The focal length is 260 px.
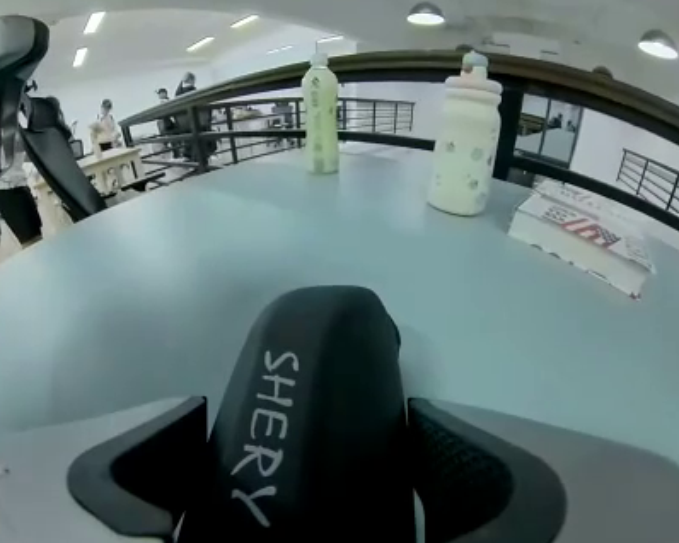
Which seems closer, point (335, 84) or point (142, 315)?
point (142, 315)

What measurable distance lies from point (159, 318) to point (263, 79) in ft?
3.172

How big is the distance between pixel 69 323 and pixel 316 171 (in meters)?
0.450

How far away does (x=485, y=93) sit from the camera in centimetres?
24.6

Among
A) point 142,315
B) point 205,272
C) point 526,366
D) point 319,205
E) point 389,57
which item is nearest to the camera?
point 526,366

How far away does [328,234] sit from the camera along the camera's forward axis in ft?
0.935

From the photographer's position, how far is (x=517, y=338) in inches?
6.58

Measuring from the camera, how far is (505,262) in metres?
0.245

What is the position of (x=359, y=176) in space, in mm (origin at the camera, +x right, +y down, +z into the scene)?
(39, -177, 473)

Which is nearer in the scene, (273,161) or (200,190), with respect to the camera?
(200,190)

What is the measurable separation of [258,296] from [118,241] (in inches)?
10.10

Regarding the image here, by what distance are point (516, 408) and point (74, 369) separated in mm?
290

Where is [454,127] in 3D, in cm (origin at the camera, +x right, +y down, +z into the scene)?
(13.9, -16.8, 27.5)

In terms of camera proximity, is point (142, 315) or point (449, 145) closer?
point (142, 315)

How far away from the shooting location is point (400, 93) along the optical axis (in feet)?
18.645

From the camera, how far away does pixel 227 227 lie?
0.301m

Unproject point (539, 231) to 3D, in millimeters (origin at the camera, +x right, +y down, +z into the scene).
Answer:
(228, -45, 261)

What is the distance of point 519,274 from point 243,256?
27.2 centimetres

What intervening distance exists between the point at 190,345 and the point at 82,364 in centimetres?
8.9

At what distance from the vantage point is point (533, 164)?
54.2 centimetres

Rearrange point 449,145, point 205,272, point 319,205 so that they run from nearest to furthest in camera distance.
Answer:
1. point 205,272
2. point 449,145
3. point 319,205

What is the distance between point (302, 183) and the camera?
1.441 feet

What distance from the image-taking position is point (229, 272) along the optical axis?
225 mm
